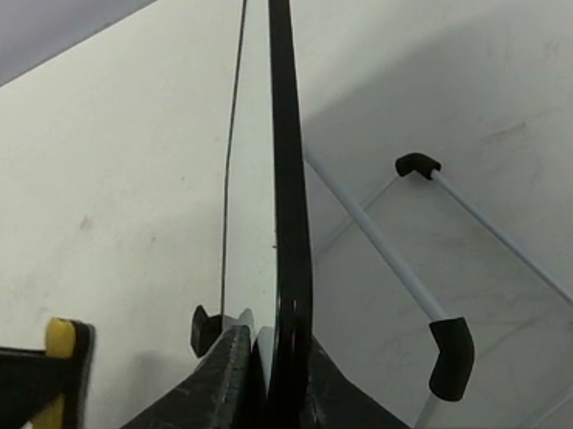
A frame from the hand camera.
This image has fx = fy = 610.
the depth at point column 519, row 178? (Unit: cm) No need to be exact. 31cm
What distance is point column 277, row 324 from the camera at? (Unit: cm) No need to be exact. 10cm
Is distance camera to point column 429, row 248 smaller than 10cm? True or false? False
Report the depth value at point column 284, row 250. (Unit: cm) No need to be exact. 11cm
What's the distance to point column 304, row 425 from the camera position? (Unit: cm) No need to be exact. 9cm
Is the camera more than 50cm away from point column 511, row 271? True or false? False
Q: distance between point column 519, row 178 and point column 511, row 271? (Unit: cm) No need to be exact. 5cm
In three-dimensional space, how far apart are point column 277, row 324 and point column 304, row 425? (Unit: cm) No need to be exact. 2cm
